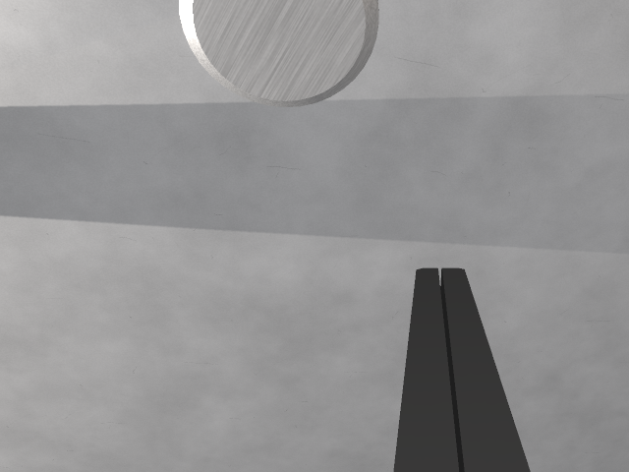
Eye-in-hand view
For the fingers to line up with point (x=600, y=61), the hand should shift 10.2 cm right.
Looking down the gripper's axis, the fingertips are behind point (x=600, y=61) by 21.7 cm.
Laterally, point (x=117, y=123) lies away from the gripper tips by 15.1 cm left.
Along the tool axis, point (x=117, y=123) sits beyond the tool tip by 19.1 cm.
